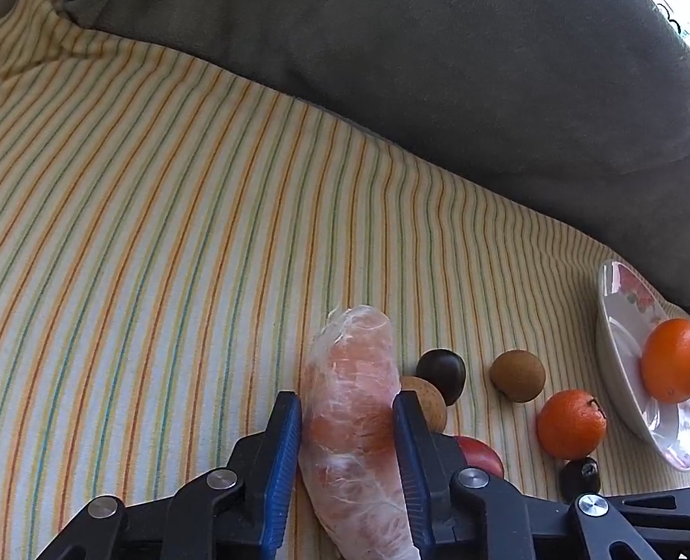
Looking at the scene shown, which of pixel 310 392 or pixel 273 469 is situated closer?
pixel 273 469

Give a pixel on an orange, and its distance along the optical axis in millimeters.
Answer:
(675, 359), 217 millimeters

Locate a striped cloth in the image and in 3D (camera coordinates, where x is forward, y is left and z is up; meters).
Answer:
(62, 258), at (0.117, 0.101, 0.009)

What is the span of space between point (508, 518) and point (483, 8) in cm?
22.1

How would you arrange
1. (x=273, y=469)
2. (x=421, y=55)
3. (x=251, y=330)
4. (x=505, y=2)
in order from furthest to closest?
1. (x=421, y=55)
2. (x=505, y=2)
3. (x=251, y=330)
4. (x=273, y=469)

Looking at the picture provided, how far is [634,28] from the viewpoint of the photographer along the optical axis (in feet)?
0.492

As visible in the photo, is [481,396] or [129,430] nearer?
[129,430]

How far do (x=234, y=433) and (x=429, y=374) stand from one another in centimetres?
7.6

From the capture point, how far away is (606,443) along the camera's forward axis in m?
0.196

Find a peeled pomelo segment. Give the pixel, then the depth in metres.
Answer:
(356,434), 0.108 metres

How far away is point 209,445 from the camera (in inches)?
4.33

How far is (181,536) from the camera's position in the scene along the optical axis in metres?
0.057

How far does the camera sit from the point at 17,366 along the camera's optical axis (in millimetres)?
91

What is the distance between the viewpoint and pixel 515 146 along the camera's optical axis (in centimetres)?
24.5

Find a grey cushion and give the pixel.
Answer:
(388, 30)

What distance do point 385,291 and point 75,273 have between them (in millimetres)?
128

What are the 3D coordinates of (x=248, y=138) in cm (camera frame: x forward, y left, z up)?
(18.9, 4.8, 7.1)

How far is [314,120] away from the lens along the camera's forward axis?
8.37 inches

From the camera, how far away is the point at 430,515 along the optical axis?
6.7 centimetres

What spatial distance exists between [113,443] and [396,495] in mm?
84

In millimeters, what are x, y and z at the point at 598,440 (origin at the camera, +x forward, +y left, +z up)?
(154, -123, -76)
